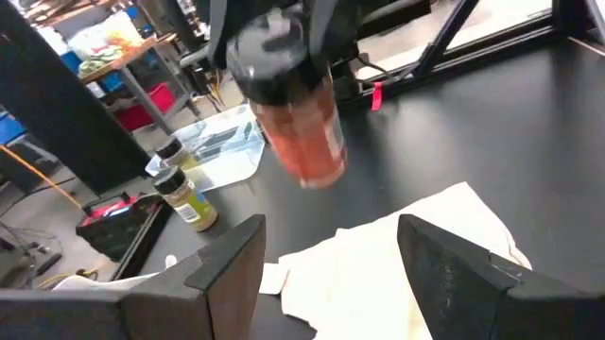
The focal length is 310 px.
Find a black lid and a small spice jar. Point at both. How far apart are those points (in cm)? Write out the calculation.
Black lid: pixel (274, 70), depth: about 12.6 cm
Small spice jar: pixel (175, 156), depth: about 52.2 cm
Gap across the image: about 21.0 cm
Depth gap = 52.2 - 12.6 = 39.6 cm
Distance = sqrt(gap across the image^2 + depth gap^2) = sqrt(21.0^2 + 39.6^2) = 44.8 cm
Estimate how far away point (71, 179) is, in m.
3.629
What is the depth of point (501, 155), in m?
0.351
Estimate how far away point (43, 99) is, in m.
2.380
